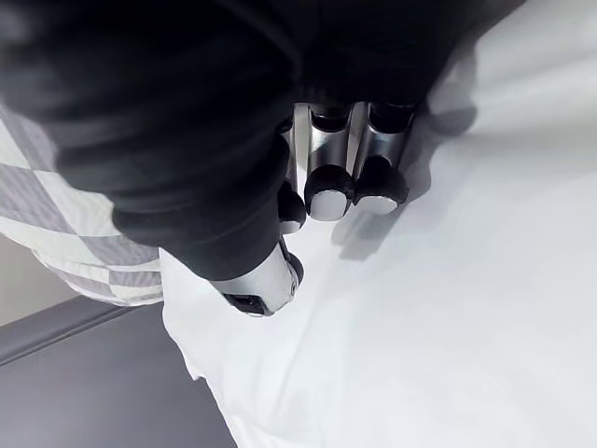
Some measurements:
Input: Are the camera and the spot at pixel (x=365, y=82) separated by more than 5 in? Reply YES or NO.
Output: NO
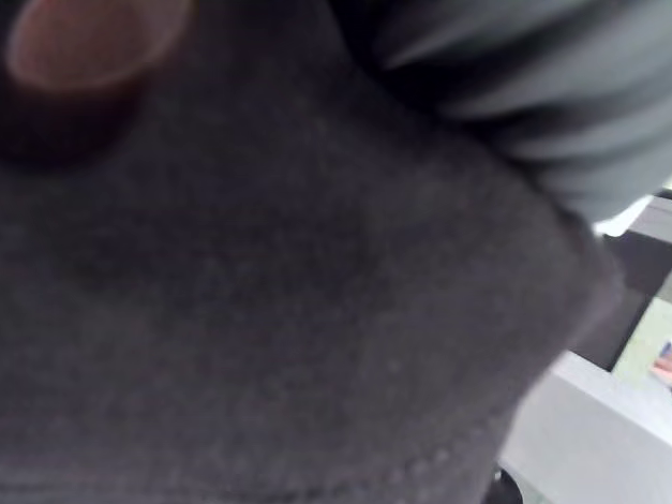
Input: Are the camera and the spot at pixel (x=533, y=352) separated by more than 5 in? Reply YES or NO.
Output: NO
